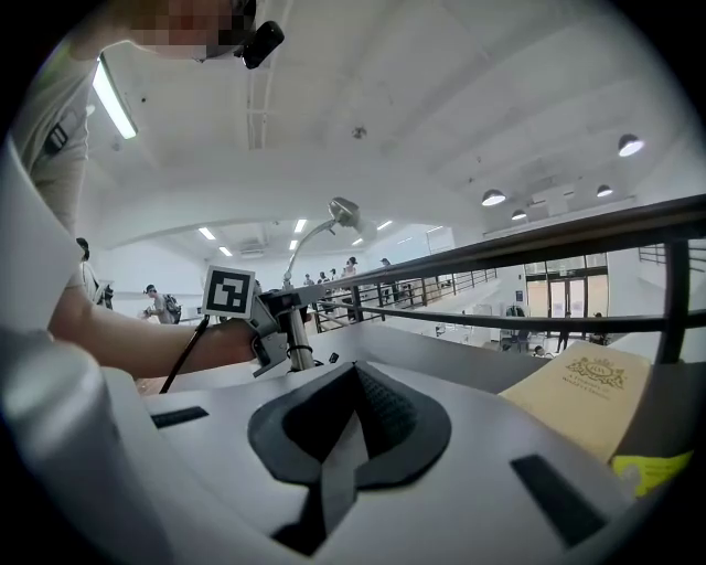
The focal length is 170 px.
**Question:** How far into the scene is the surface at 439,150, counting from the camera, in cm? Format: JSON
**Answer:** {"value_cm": 295.8}

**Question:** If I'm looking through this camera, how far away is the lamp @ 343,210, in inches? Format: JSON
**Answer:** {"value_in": 13.7}

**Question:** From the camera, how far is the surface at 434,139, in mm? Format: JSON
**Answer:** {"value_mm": 2657}

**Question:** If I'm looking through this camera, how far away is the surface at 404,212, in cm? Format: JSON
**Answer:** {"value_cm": 362.9}

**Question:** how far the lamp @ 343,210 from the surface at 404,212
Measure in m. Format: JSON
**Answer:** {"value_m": 3.769}

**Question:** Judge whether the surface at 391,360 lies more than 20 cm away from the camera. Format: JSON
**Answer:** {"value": true}

